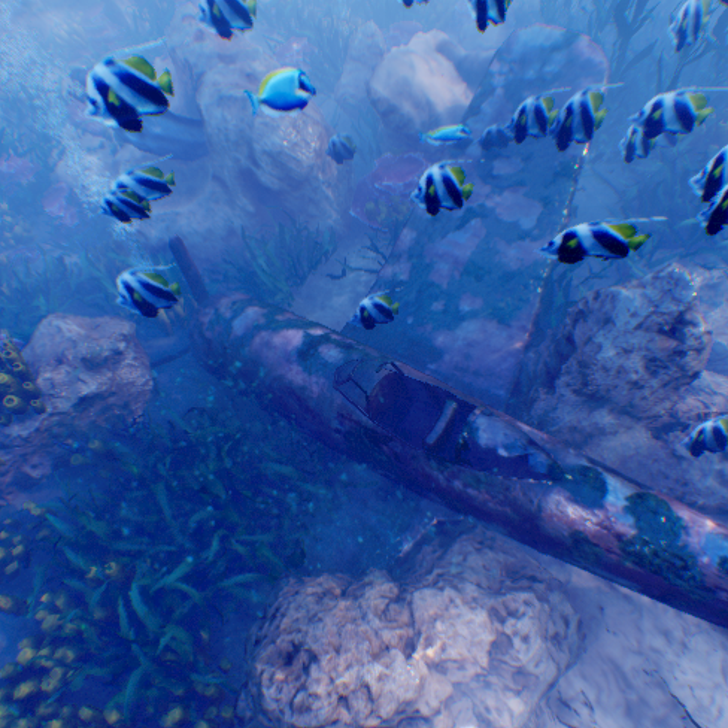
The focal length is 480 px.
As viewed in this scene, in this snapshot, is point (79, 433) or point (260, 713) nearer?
point (260, 713)

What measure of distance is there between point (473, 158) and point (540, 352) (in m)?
3.43

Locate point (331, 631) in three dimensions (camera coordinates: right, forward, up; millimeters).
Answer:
(-287, 4080, -2385)

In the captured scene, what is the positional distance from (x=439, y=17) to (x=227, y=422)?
14067mm

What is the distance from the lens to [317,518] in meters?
6.02

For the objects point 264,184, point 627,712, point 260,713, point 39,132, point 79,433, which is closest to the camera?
point 260,713

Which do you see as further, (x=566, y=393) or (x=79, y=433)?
(x=79, y=433)

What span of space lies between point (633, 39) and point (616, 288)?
9.07 meters

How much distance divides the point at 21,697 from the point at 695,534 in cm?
656

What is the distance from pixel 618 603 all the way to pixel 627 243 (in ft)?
12.7

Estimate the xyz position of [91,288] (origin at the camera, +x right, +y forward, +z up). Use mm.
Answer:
(-5663, 9933, 1534)

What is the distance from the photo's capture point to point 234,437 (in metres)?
6.16

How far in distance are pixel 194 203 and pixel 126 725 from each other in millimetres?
8605

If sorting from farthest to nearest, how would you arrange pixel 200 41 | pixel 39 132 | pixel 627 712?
pixel 39 132, pixel 200 41, pixel 627 712

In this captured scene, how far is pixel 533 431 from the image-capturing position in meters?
4.70

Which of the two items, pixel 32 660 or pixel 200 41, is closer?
pixel 32 660

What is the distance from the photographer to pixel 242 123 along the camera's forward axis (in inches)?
342

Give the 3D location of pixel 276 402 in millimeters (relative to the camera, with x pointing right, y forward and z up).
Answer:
(-1153, 6239, -518)

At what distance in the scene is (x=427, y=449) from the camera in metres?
4.97

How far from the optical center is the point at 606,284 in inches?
320

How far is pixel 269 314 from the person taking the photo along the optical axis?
264 inches

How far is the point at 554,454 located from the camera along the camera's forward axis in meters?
4.39

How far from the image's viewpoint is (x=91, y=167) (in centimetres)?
1132
